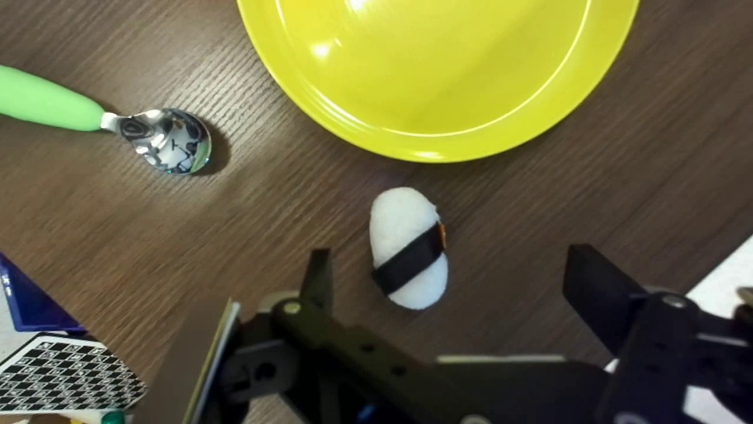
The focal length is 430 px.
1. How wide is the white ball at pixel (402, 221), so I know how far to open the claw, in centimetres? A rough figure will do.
I'd put it at 3 cm.
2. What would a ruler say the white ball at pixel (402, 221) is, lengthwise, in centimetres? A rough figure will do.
It comes to about 6 cm.
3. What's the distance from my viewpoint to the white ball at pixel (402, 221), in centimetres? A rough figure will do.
Looks like 19 cm.
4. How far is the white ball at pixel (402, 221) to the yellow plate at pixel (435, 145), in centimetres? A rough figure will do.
~4 cm
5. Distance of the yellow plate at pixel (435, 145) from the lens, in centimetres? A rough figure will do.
20 cm.
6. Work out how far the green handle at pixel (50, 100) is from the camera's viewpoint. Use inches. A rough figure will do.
Maybe 7 in.
